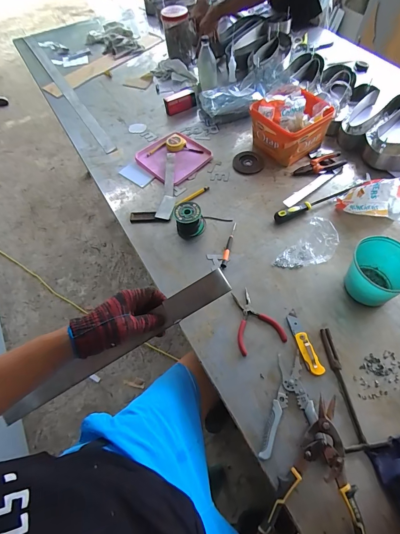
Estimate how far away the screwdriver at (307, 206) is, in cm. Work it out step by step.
Opposite edges: (274, 220), (367, 180)
Physical size across the line of sight: about 28.1 cm
Size in pixels = sqrt((367 - 274)^2 + (220 - 180)^2) = 101 px
Focal length: about 300 px
Distance = focal length * physical size / size in pixels = 300 * 28.1 / 101 = 83.5 cm
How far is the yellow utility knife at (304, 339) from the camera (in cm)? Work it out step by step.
Opposite edges: (288, 313), (320, 375)
Physical size across the line of sight: about 14.9 cm
Size in pixels = sqrt((320 - 288)^2 + (375 - 313)^2) = 70 px
Distance = focal length * physical size / size in pixels = 300 * 14.9 / 70 = 63.9 cm
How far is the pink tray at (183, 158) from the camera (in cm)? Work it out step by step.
Opposite edges: (150, 174), (196, 141)
Physical size across the line of sight: about 17.7 cm
Size in pixels = sqrt((196 - 150)^2 + (174 - 141)^2) = 57 px
Distance = focal length * physical size / size in pixels = 300 * 17.7 / 57 = 93.2 cm
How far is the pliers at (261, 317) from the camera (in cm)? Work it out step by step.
Opposite edges: (231, 294), (287, 341)
Physical size across the line of sight: about 16.0 cm
Size in pixels = sqrt((287 - 231)^2 + (341 - 294)^2) = 73 px
Distance = focal length * physical size / size in pixels = 300 * 16.0 / 73 = 65.8 cm
